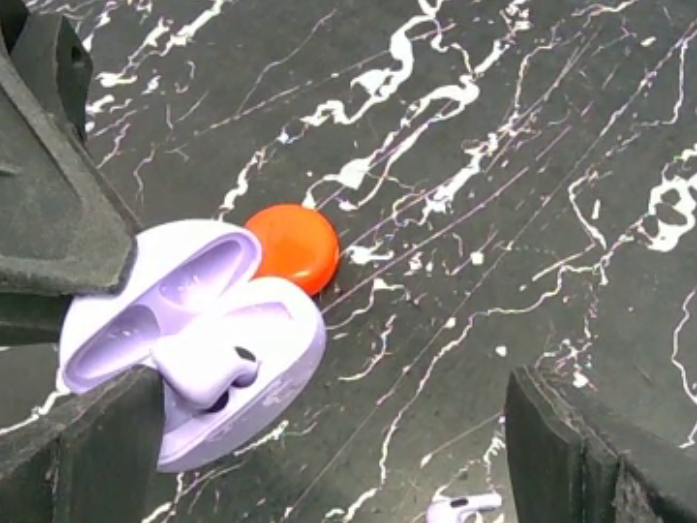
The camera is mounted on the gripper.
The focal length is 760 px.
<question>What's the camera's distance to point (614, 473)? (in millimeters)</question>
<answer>approx. 86 mm</answer>
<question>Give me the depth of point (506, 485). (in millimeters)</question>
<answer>approx. 318 mm</answer>
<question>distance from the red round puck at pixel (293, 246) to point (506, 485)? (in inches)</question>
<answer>approx. 5.7 in</answer>
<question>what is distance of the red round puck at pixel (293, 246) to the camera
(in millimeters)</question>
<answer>approx. 359 mm</answer>
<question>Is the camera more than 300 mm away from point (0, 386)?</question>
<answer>yes</answer>
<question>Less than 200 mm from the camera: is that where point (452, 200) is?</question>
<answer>no</answer>
